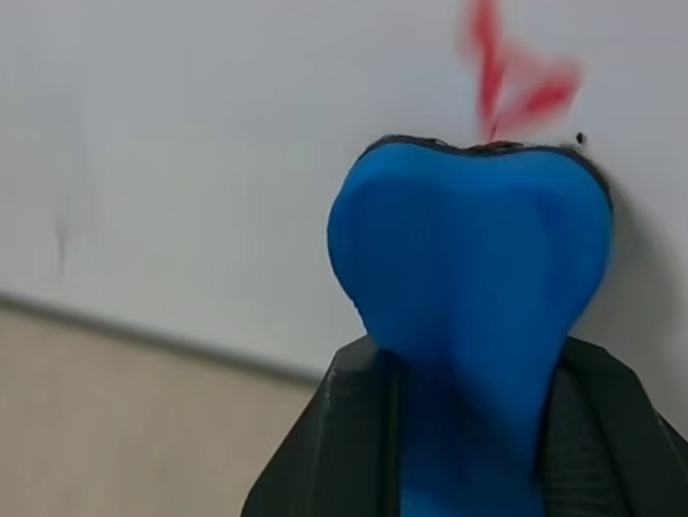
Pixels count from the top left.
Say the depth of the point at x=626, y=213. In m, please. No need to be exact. 0.09 m.
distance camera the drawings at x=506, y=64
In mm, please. 89 mm.
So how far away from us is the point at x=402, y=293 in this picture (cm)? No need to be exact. 8 cm.
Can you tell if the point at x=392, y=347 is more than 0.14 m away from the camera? Nope.
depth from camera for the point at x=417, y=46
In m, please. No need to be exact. 0.09 m.
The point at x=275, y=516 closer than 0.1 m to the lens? Yep.
